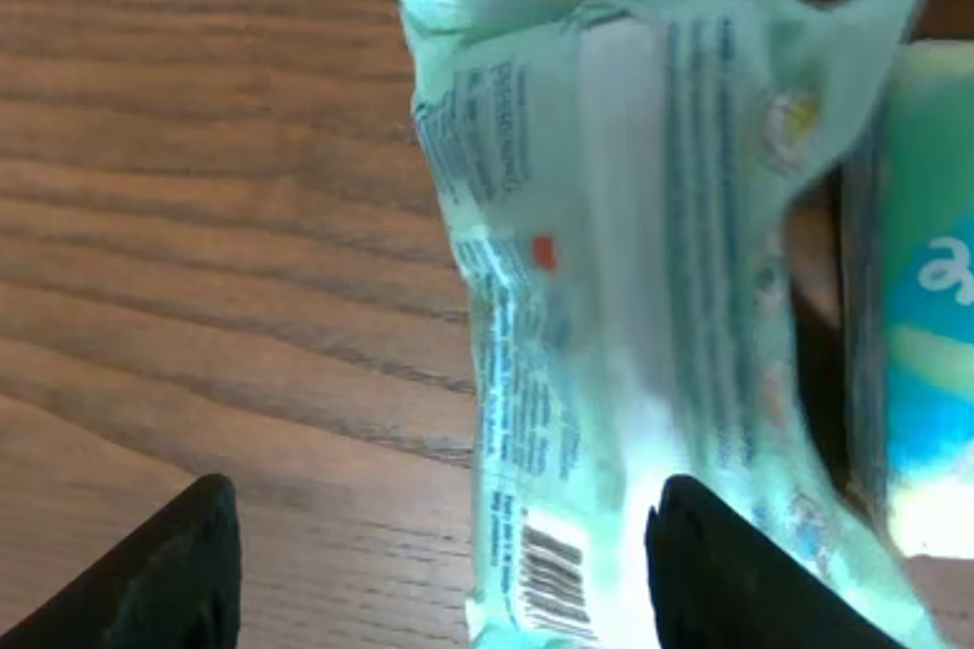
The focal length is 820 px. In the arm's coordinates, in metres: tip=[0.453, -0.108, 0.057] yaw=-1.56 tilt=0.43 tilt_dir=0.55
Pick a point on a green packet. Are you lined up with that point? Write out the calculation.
Green packet: pixel (634, 111)
Going straight down, the gripper lands at: (483, 431)
Gap right in the image ≈ 0.022 m
Gap up in the image ≈ 0.050 m
Image right, in the arm's axes = (cos(yaw), sin(yaw)) = (cos(-1.56), sin(-1.56)) = (0.011, -1.000)
Image up, in the arm's axes = (-sin(yaw), cos(yaw)) = (1.000, 0.011)
Move = gap right × image right + gap up × image up = 0.022 × (0.011, -1.000) + 0.050 × (1.000, 0.011) = (0.050, -0.021) m
New position = tip + move = (0.453, -0.108) + (0.050, -0.021) = (0.503, -0.129) m
Distance to move = √(0.050² + (-0.021)²) = 0.054 m
Lined up (within 0.02 m)? 0.054 ≥ 0.02, so no
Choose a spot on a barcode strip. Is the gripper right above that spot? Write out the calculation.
Barcode strip: pixel (549, 557)
Going straight down, the gripper lands at: (483, 431)
Gap right in the image ≈ 0.011 m
Gap up in the image ≈ -0.019 m
Image right, in the arm's axes = (cos(yaw), sin(yaw)) = (cos(-1.56), sin(-1.56)) = (0.011, -1.000)
Image up, in the arm's axes = (-sin(yaw), cos(yaw)) = (1.000, 0.011)
Move = gap right × image right + gap up × image up = 0.011 × (0.011, -1.000) + (-0.019) × (1.000, 0.011) = (-0.019, -0.011) m
New position = tip + move = (0.453, -0.108) + (-0.019, -0.011) = (0.434, -0.119) m
Distance to move = √((-0.019)² + (-0.011)²) = 0.022 m
Lined up (within 0.02 m)? 0.022 ≥ 0.02, so no
